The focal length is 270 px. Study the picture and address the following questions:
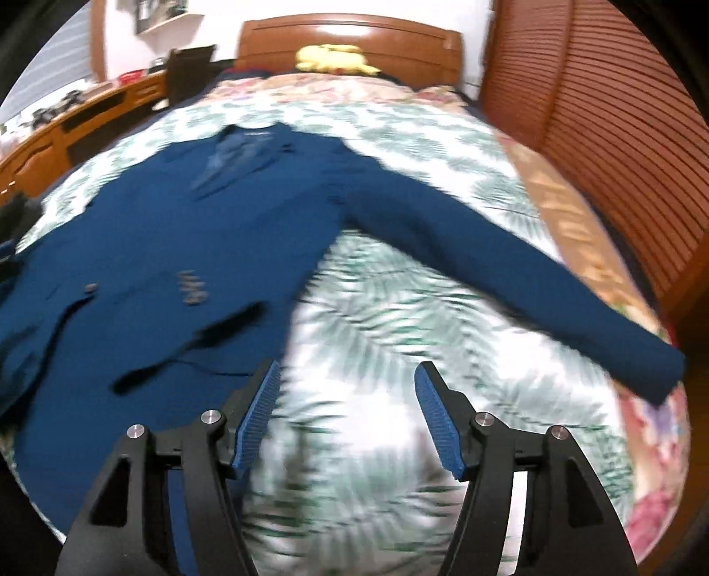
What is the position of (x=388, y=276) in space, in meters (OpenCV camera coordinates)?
(0.039, -0.016, 0.249)

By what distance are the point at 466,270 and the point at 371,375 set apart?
0.445ft

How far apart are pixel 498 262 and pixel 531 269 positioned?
0.04m

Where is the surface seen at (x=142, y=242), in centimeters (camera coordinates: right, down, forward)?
(-23.8, -6.0, 24.9)

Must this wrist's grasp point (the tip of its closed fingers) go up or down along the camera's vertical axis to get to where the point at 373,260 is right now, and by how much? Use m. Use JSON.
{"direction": "up", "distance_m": 0.068}

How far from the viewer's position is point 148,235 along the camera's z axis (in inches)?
10.13

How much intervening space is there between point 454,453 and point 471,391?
0.12 metres

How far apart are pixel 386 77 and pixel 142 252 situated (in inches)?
61.37

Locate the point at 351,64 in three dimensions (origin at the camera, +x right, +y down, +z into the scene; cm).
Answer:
(2.5, -127.9, 112.7)

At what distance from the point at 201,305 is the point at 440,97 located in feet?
4.93

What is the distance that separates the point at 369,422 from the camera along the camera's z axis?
6.00 inches

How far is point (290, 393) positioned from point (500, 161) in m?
0.49

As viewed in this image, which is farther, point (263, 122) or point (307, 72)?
point (307, 72)

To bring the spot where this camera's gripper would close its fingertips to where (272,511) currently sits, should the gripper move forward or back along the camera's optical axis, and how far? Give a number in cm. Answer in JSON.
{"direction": "back", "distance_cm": 2.4}

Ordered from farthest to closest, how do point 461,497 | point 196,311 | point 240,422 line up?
point 196,311
point 461,497
point 240,422

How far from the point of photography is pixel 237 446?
66mm

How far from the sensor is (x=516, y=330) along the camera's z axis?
205 mm

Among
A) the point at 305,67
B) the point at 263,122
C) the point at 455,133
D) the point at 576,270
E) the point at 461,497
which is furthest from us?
the point at 305,67

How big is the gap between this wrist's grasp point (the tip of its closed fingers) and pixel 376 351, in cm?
7.0

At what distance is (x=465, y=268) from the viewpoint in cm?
23.8

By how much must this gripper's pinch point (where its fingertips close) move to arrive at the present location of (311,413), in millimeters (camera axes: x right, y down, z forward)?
(-22, 36, 24)

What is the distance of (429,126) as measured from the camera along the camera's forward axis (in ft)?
1.77

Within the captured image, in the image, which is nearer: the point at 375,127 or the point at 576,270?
the point at 576,270

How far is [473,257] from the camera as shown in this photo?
0.781ft

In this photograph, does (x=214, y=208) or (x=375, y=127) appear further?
(x=375, y=127)

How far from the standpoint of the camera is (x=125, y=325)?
164mm

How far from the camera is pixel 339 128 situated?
535 millimetres
